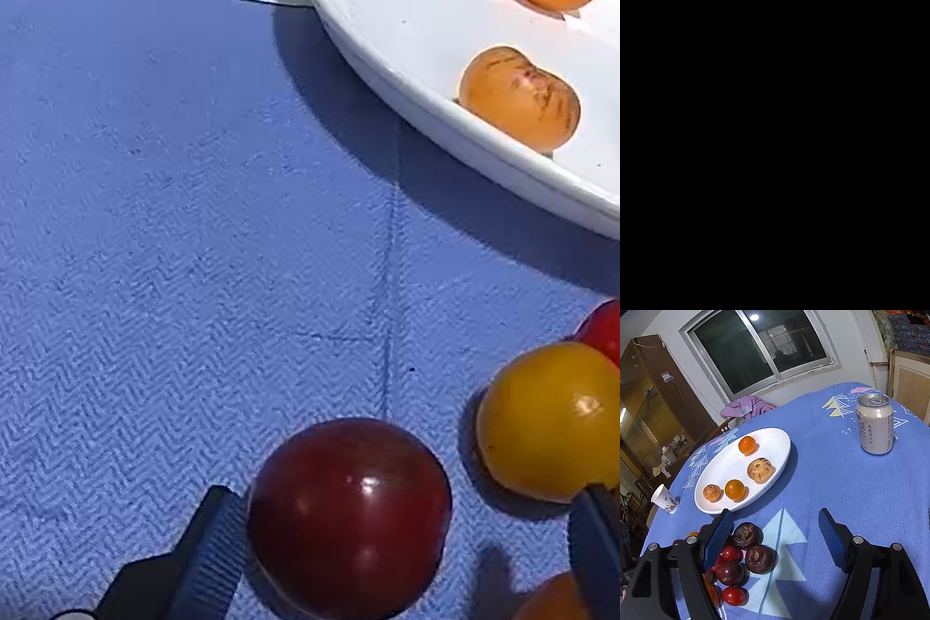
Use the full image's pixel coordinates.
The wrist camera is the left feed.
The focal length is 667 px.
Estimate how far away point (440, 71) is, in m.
0.246
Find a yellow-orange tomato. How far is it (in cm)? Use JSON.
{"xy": [557, 421], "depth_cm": 13.7}
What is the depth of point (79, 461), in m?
0.130
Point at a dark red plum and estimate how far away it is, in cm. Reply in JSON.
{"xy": [350, 517], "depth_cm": 10.7}
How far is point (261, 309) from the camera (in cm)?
16.7
